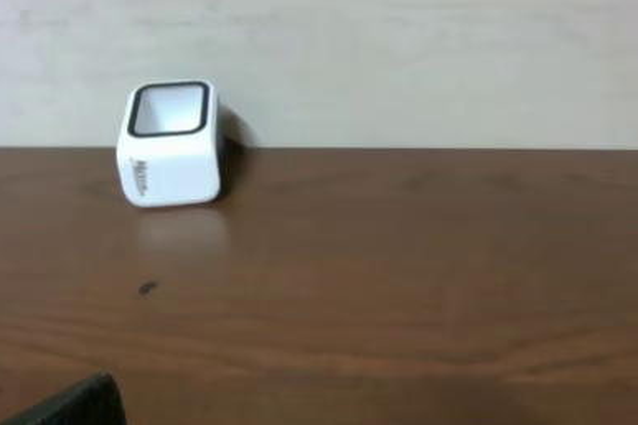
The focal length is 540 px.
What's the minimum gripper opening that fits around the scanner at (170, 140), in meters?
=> 0.091
